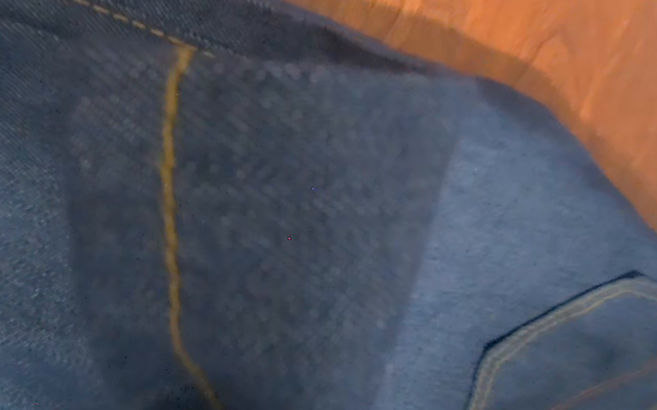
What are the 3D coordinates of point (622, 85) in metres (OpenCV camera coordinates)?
(0.143, -0.056, 0.276)

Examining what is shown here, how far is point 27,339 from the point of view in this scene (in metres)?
0.150

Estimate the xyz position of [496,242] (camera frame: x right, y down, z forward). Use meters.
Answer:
(0.075, 0.016, 0.254)

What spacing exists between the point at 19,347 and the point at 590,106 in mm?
261

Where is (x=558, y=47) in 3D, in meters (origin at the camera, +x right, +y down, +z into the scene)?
(0.101, -0.067, 0.245)

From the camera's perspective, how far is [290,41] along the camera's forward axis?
172 millimetres

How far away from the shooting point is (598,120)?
0.276 meters

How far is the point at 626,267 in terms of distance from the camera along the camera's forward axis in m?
0.301

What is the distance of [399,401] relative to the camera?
26.2 cm

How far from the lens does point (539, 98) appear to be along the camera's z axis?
249 mm

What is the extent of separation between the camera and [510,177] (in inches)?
9.59

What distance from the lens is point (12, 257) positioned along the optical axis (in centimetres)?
14.3

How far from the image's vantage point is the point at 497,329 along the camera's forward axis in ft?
0.904
